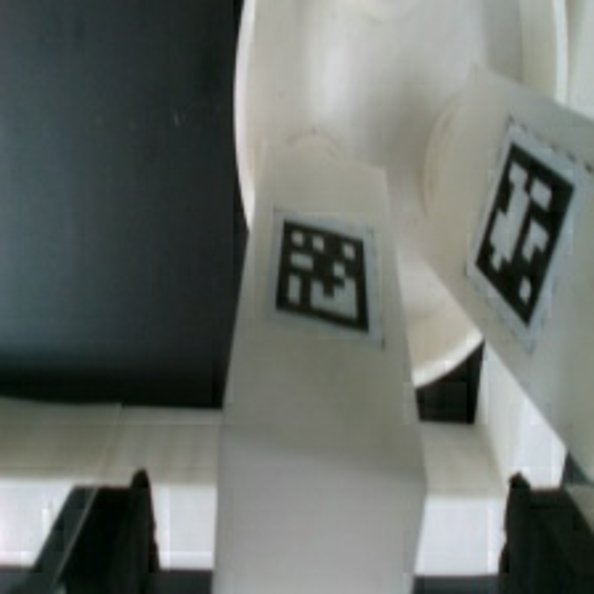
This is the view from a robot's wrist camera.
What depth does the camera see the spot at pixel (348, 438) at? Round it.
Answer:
7 centimeters.
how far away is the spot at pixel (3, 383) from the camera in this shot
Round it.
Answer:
17 centimeters.
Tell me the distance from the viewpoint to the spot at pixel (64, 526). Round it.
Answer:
7 centimeters.
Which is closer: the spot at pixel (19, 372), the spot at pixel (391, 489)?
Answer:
The spot at pixel (391, 489).
